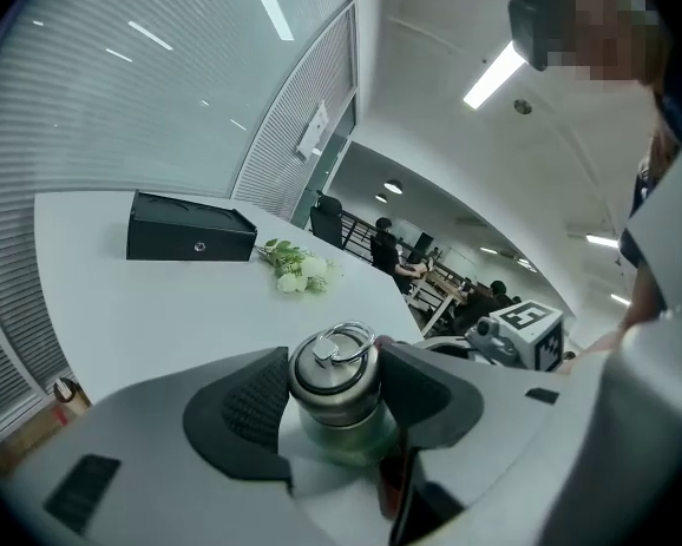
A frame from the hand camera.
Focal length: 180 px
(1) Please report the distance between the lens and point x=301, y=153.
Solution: 135.4 cm
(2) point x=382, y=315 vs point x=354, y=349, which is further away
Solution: Point x=382, y=315
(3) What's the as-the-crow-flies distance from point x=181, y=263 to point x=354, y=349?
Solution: 33.1 cm
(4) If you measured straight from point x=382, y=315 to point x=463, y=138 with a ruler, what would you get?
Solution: 355.4 cm
